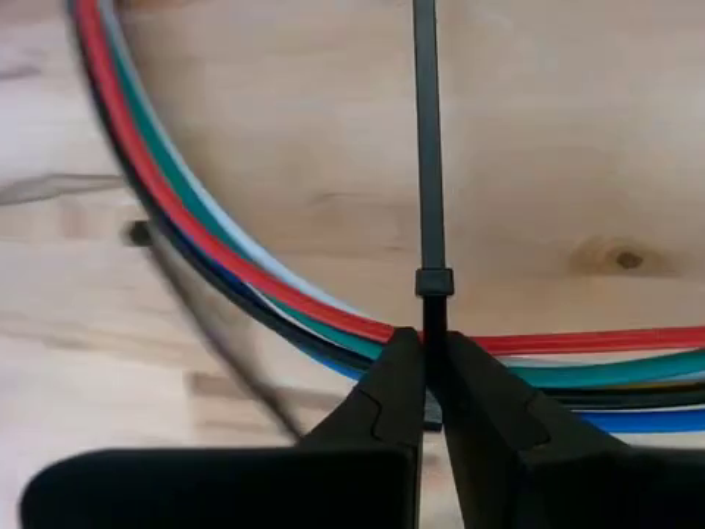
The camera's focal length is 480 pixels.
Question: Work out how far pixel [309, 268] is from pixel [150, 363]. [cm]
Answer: 8.2

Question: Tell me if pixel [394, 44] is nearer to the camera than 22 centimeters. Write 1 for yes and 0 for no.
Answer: 1

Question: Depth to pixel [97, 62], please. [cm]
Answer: 15.5

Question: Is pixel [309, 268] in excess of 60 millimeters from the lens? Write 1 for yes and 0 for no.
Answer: 1

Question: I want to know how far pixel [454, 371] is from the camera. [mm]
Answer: 86

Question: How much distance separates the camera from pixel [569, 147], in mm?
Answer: 112

